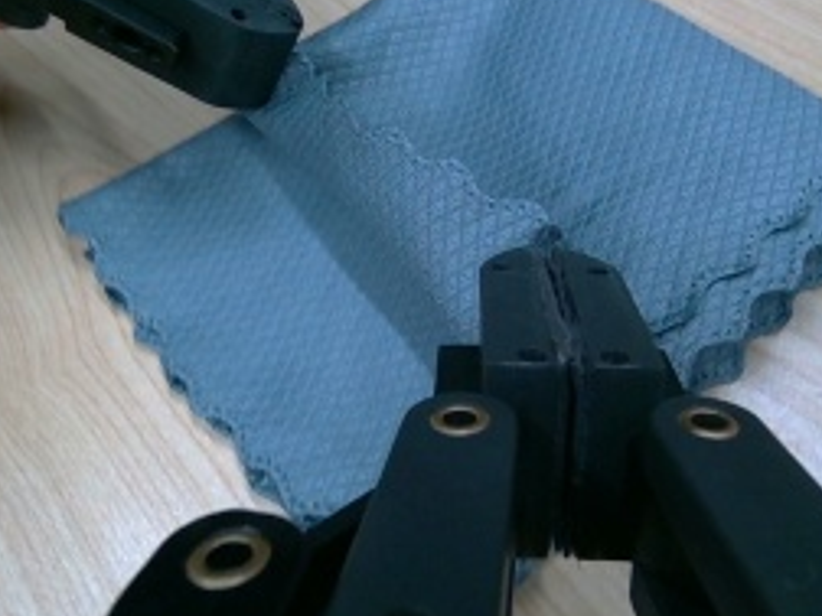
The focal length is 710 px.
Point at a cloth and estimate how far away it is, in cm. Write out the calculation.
Location: (513, 112)
Edge pixels: (210, 419), (744, 57)
Size in pixels = √((744 - 210)² + (419 - 57)²) = 645 px
True size ≈ 12.2 cm
Depth = focal length × true size / size in pixels = 710 × 12.2 / 645 = 13.4 cm
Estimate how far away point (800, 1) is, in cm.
17.4
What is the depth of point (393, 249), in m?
0.121
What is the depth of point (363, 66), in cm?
15.8
